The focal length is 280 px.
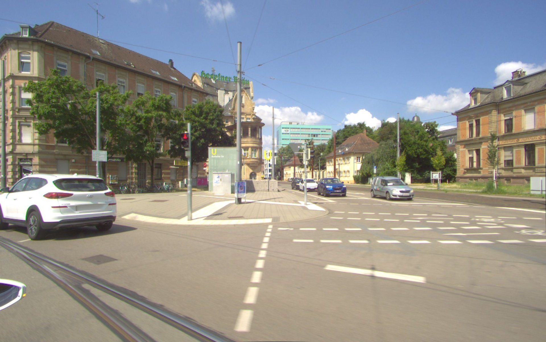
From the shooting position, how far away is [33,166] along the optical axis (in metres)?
29.8

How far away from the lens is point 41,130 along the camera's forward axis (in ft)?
79.3

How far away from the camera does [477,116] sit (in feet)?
130

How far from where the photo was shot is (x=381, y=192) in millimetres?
20014

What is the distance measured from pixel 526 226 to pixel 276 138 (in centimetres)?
4027

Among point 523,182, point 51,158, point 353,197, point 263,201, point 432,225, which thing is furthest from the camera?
point 523,182

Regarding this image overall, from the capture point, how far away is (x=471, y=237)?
710 centimetres

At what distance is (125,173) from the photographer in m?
37.4

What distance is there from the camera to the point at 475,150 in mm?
40206

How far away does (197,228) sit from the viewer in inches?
353

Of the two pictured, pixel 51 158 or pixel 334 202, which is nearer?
pixel 334 202

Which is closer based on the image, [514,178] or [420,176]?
[514,178]

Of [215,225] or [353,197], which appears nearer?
[215,225]

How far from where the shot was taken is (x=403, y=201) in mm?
17866

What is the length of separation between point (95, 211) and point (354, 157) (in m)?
65.9

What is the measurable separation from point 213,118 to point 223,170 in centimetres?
1195

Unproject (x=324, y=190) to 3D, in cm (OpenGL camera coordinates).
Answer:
(443, -120, -2424)

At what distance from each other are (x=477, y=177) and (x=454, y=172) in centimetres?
1462

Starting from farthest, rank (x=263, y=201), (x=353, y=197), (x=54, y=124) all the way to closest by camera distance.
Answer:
(x=54, y=124)
(x=353, y=197)
(x=263, y=201)

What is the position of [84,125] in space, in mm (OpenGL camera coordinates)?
(-17446, 4484, -25837)

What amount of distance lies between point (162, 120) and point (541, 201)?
119 ft

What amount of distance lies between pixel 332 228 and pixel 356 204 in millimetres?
8428

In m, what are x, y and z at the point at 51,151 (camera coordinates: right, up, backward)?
(-24.15, 2.55, -30.34)
